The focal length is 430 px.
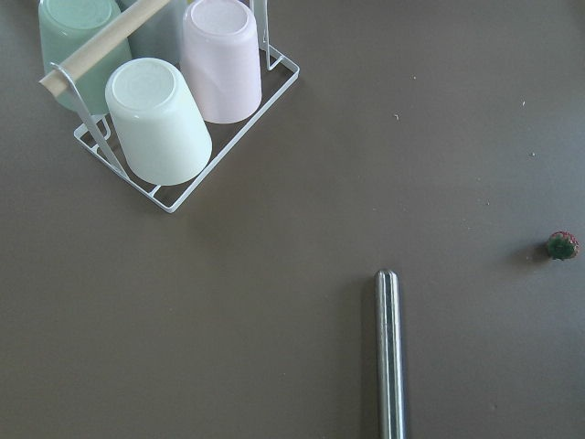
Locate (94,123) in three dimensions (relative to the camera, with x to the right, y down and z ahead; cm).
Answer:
(-16.0, -7.9, 34.2)

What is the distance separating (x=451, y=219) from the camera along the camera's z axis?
0.485 m

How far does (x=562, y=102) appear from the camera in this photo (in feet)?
1.819

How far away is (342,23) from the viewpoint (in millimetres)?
544

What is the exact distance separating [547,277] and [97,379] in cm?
48.4

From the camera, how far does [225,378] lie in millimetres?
406

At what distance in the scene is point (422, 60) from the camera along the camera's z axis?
1.783ft

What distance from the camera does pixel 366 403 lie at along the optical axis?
416 millimetres

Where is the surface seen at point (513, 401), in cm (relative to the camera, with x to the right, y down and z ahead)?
(22.6, 18.4, 43.5)

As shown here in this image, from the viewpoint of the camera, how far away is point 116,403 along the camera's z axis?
15.27 inches

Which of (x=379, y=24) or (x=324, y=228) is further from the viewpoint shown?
(x=379, y=24)

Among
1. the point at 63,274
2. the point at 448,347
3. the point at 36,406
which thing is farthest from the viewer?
the point at 448,347

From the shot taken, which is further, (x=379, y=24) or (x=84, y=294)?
(x=379, y=24)

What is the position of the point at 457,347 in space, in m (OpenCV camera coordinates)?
(0.172, 0.131, 0.444)

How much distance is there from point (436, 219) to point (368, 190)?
8.4 centimetres

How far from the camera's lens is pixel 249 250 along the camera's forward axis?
445mm

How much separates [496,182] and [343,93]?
21.2 cm

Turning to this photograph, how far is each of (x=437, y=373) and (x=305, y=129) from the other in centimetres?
30.0

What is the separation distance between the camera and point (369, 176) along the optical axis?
487 mm

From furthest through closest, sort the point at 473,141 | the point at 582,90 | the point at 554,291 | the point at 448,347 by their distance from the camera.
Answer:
1. the point at 582,90
2. the point at 473,141
3. the point at 554,291
4. the point at 448,347

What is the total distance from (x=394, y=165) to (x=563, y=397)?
305mm

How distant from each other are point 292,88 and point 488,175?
257mm

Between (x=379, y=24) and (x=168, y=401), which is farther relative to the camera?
(x=379, y=24)
